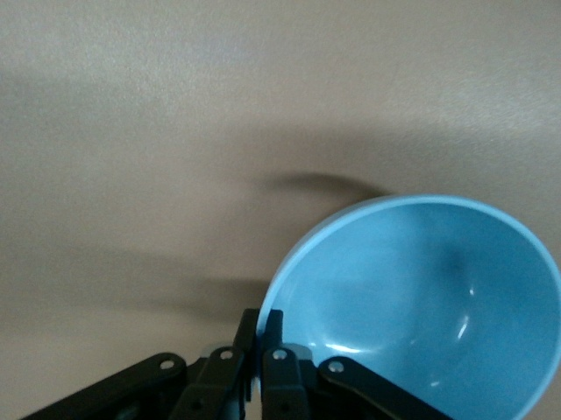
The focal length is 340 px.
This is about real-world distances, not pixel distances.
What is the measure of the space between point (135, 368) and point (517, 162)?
19.9 cm

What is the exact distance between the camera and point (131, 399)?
0.096 meters

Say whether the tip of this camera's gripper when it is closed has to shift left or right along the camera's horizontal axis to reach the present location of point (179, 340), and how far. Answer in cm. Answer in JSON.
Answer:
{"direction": "left", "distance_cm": 5.2}

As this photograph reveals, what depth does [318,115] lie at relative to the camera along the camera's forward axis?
168mm

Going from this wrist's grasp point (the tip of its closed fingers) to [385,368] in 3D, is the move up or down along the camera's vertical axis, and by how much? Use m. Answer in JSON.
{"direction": "down", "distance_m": 0.027}

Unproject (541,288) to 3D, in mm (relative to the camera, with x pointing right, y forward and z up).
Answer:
(113, 147, -33)

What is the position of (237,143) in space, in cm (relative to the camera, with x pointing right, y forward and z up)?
(-2.3, 17.1, 3.6)

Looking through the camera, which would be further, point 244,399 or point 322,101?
point 322,101

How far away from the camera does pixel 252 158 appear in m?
0.174

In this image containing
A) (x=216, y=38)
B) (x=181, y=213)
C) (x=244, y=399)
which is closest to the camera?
(x=244, y=399)

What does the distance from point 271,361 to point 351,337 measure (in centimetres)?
9.6

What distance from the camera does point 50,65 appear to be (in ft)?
0.522

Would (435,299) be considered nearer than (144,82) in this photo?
No

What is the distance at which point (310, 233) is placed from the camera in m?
0.144

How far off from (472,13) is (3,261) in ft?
0.895

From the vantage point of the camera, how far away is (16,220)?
0.592 ft

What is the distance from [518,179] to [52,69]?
0.241m

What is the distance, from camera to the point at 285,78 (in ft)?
0.535

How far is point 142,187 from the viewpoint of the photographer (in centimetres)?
17.7

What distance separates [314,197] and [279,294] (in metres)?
0.054

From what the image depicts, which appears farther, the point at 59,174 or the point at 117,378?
the point at 59,174

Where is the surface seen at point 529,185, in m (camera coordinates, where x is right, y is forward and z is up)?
(0.132, 0.180, 0.015)

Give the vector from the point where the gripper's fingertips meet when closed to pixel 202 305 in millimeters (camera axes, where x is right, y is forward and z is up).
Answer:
(-37, 33, 9)

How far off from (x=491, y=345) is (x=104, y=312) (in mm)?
212

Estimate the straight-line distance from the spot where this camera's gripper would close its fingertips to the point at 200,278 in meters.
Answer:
0.052

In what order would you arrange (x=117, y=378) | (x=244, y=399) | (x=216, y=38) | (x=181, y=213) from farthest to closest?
(x=181, y=213) > (x=216, y=38) > (x=244, y=399) > (x=117, y=378)

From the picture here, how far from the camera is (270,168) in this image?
0.574 feet
